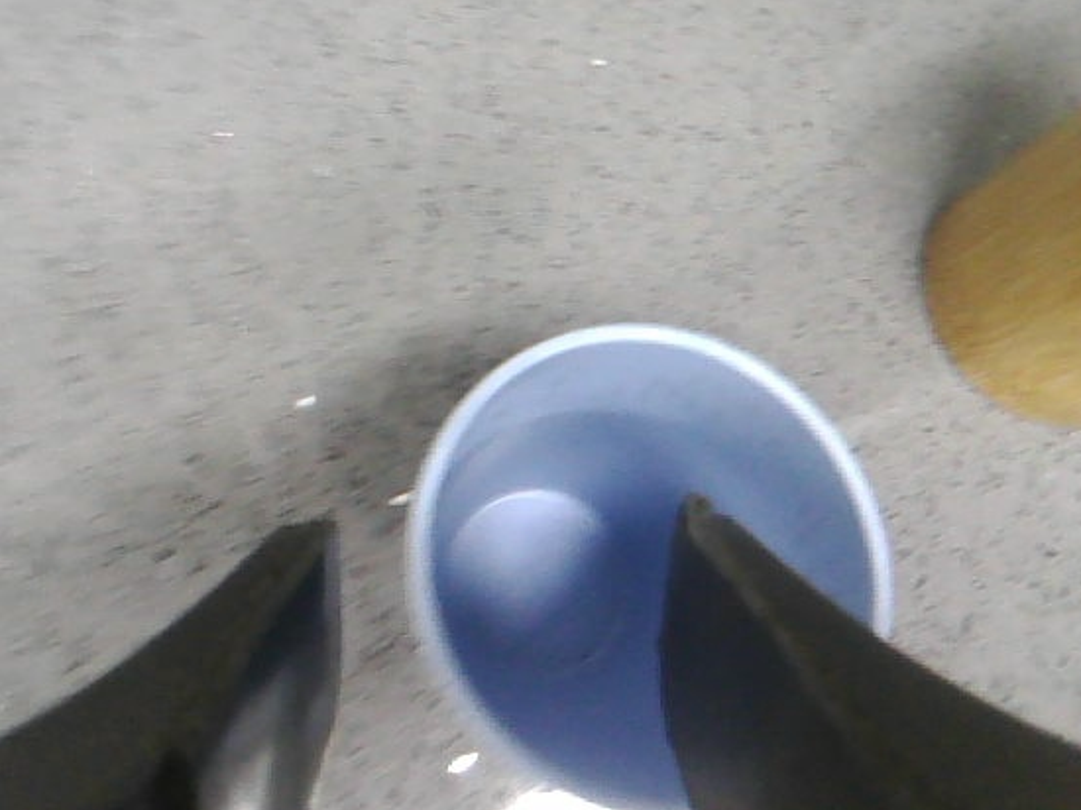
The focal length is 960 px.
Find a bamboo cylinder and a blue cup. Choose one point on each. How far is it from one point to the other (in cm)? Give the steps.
Bamboo cylinder: pixel (1026, 258), depth ~ 24.5 cm
Blue cup: pixel (561, 470), depth ~ 23.9 cm
Difference across the image ~ 12.9 cm
Depth difference = 24.5 - 23.9 = 0.6 cm
Total distance = sqrt(difference across the image**2 + depth difference**2) = sqrt(12.9**2 + 0.6**2) = 12.9 cm
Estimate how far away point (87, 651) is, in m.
0.23
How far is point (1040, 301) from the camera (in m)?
0.24
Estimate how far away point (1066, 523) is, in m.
0.28
